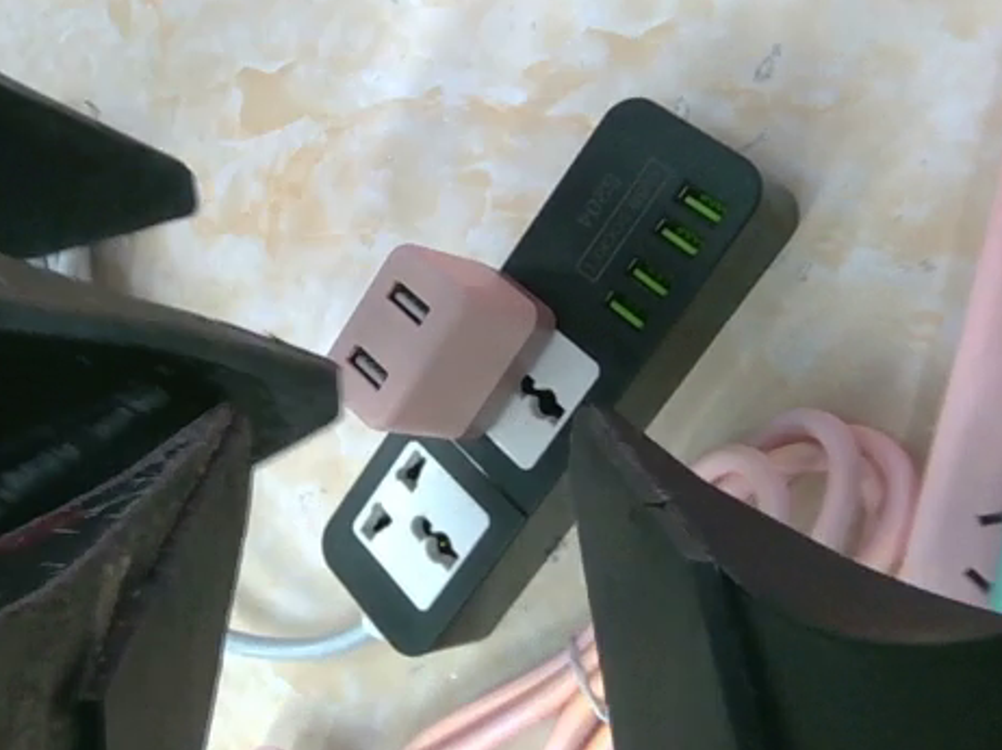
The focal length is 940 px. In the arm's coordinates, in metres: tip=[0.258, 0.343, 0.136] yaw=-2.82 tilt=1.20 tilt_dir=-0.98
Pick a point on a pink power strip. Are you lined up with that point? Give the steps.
Pink power strip: pixel (992, 443)
Spot straight below the gripper: (687, 463)
Gap right in the image ≈ 0.072 m
Gap up in the image ≈ -0.001 m
Image right, in the arm's axes = (cos(yaw), sin(yaw)) = (cos(-2.82), sin(-2.82)) = (-0.949, -0.316)
Image up, in the arm's axes = (-sin(yaw), cos(yaw)) = (0.316, -0.949)
Move = gap right × image right + gap up × image up = 0.072 × (-0.949, -0.316) + (-0.001) × (0.316, -0.949) = (-0.069, -0.022) m
Target = tip + move = (0.258, 0.343) + (-0.069, -0.022) = (0.189, 0.321) m
Distance to move = √((-0.069)² + (-0.022)²) = 0.072 m
Lined up (within 0.02 m)? 0.072 ≥ 0.02, so no
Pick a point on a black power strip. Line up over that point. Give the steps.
Black power strip: pixel (660, 230)
Spot straight below the gripper: (687, 463)
Gap right in the image ≈ 0.009 m (measured in the arm's xy plane; from this camera angle, the point appears left of the landing spot)
Gap up in the image ≈ 0.054 m
Image right, in the arm's axes = (cos(yaw), sin(yaw)) = (cos(-2.82), sin(-2.82)) = (-0.949, -0.316)
Image up, in the arm's axes = (-sin(yaw), cos(yaw)) = (0.316, -0.949)
Move = gap right × image right + gap up × image up = 0.009 × (-0.949, -0.316) + 0.054 × (0.316, -0.949) = (0.009, -0.054) m
Target = tip + move = (0.258, 0.343) + (0.009, -0.054) = (0.267, 0.289) m
Distance to move = √(0.009² + (-0.054)²) = 0.055 m
Lined up before moving (within 0.02 m)? 0.055 ≥ 0.02, so no
